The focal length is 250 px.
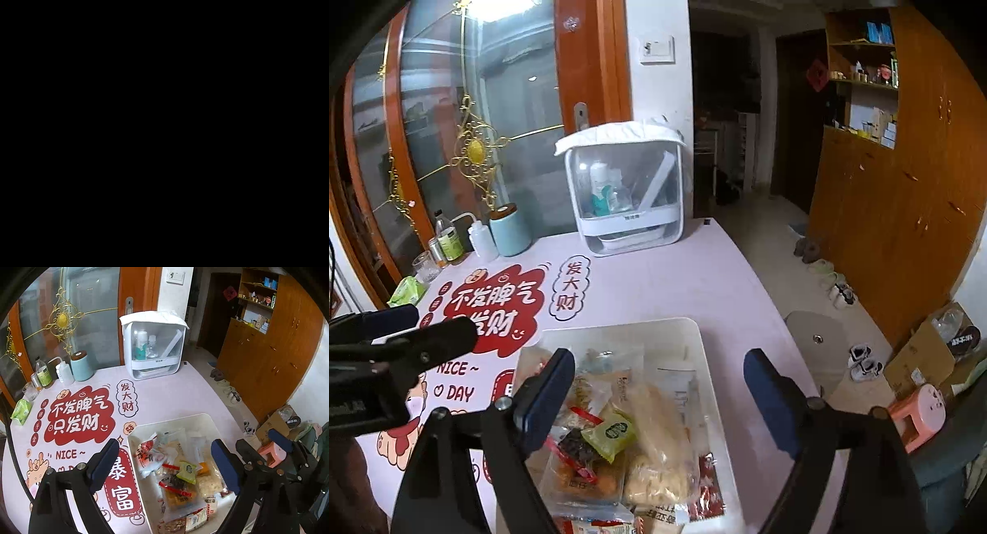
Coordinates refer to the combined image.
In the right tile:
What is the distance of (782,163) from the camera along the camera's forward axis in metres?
2.60

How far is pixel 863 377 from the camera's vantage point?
2.990 feet

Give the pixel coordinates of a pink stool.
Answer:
[921,411]

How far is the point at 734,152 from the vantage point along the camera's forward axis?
2.60 m

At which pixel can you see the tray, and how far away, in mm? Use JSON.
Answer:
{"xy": [695, 328], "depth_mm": 320}

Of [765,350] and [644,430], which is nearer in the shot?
[644,430]

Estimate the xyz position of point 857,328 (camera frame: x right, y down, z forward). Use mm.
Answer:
(1253, 288, 1202)

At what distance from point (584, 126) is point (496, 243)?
42.3 cm

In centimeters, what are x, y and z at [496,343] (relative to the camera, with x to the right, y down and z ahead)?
(-32.0, 12.0, 41.3)

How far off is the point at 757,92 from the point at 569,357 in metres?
3.26

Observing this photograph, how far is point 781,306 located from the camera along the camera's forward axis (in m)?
1.43

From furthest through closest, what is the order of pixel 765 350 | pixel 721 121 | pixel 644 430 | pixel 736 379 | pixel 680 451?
pixel 721 121, pixel 765 350, pixel 736 379, pixel 644 430, pixel 680 451

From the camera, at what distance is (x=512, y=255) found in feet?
2.15

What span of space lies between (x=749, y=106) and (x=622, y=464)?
10.522 ft

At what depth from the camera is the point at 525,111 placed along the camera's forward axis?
0.51 m

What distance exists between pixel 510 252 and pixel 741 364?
26.29 inches

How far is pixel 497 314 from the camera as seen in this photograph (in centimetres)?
47.3

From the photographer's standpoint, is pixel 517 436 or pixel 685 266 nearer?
pixel 517 436

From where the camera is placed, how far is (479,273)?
60.2 centimetres
